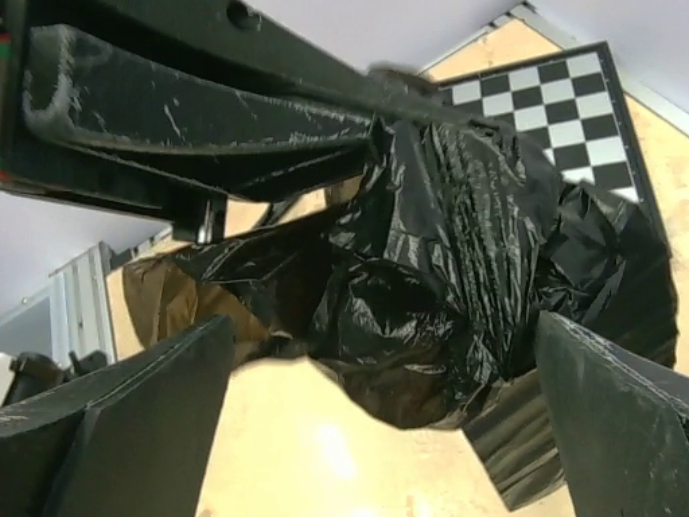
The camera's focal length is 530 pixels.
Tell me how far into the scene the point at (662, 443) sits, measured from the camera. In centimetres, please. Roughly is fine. ~8 centimetres
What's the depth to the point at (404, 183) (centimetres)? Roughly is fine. ~15 centimetres
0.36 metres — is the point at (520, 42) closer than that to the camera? no
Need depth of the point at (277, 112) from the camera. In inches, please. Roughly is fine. ~6 inches
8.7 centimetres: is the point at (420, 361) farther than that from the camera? yes
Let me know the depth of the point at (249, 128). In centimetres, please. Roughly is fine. ~14 centimetres
